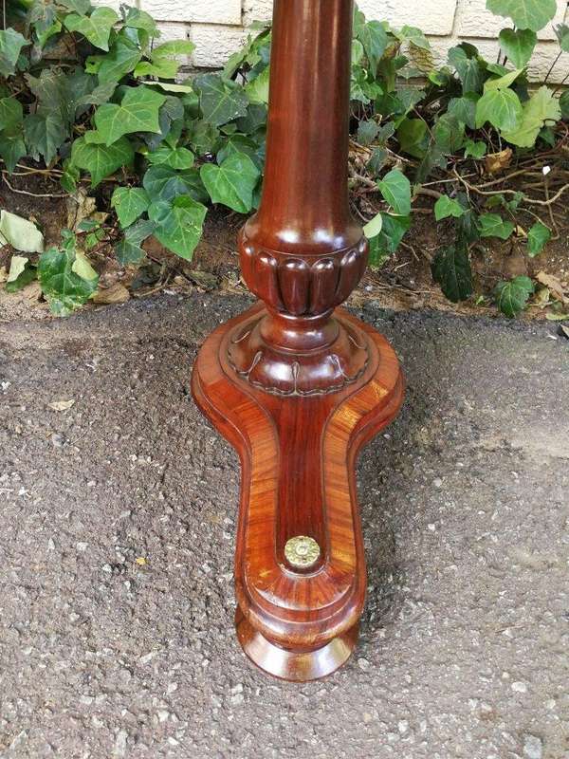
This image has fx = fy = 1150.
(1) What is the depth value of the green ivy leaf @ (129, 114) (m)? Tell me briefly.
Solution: About 1.23 m from the camera.
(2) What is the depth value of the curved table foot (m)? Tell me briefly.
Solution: About 0.99 m from the camera.
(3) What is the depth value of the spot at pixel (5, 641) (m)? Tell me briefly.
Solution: About 1.00 m from the camera.
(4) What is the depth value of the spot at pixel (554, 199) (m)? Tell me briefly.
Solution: About 1.40 m from the camera.
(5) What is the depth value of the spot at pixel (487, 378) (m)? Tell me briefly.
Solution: About 1.30 m from the camera.
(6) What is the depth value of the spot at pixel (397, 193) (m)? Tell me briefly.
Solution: About 1.27 m from the camera.
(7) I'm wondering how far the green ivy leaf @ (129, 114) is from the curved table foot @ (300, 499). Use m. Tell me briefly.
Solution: roughly 0.49 m
